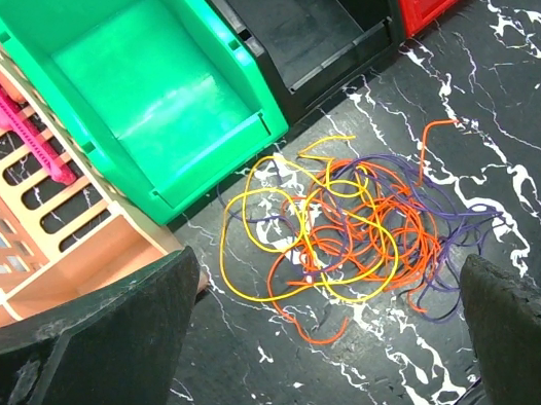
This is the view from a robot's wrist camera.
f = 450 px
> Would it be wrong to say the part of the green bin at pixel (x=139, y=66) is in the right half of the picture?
yes
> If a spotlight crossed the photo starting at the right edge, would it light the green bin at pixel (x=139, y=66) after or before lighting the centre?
after
